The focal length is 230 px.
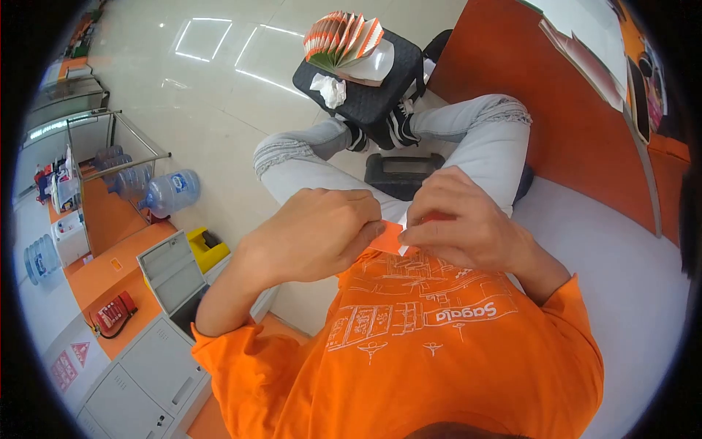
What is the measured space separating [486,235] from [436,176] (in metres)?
0.076

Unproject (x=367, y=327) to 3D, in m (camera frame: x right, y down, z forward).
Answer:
(0.014, 0.125, 0.245)

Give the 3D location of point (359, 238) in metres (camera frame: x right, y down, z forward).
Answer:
(0.003, 0.016, 0.213)

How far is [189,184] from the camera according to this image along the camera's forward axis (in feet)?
3.697

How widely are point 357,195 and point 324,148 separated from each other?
1.452ft

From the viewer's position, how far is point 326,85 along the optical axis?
487 millimetres

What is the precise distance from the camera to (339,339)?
9.15 inches

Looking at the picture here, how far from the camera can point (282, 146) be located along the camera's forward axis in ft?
1.513

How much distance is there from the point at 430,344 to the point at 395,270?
169 millimetres

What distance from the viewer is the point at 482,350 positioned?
166 mm

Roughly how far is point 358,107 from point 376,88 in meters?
0.069

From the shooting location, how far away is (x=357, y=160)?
1.032 meters

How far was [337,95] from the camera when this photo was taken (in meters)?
0.499

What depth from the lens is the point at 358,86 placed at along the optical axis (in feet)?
1.658

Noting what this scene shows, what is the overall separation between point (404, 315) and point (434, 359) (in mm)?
83

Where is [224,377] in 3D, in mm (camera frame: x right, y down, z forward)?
(-153, 181, 180)

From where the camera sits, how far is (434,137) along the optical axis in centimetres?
63.6
